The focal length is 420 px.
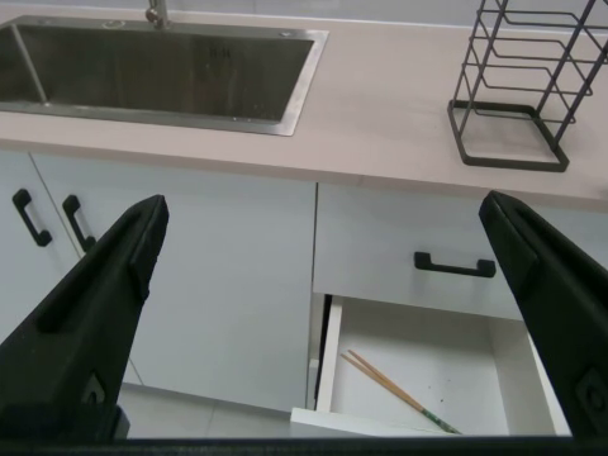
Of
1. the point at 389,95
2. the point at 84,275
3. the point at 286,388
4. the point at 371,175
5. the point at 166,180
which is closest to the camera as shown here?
the point at 84,275

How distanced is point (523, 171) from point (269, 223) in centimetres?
30.4

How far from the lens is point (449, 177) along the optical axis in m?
0.45

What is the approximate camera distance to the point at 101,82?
0.91m

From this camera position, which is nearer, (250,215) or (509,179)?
(509,179)

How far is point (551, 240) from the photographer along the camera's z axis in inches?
4.12

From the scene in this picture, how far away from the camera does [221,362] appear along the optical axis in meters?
0.79

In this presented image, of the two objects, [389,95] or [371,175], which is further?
[389,95]

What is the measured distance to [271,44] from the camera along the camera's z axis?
0.80m

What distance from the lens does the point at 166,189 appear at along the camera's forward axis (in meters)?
0.53

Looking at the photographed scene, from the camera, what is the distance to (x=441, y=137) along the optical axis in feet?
1.70

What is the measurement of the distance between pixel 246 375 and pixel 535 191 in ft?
2.00

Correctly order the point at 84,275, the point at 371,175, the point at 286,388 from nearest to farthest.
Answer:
1. the point at 84,275
2. the point at 371,175
3. the point at 286,388

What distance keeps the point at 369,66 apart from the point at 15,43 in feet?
2.45

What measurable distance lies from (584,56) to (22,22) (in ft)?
3.70

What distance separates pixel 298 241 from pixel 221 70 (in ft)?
1.58

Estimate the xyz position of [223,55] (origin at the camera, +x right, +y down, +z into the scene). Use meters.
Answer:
(-0.161, -0.346, 0.833)

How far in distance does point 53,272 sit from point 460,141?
2.162 feet

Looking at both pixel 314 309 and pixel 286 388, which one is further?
pixel 286 388

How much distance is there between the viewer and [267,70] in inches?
32.59

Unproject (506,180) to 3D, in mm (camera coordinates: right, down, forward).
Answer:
(218, -51, 451)

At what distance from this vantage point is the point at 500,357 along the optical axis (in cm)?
71.1

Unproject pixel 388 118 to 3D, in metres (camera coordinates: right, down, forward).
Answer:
(0.112, -0.145, 0.555)
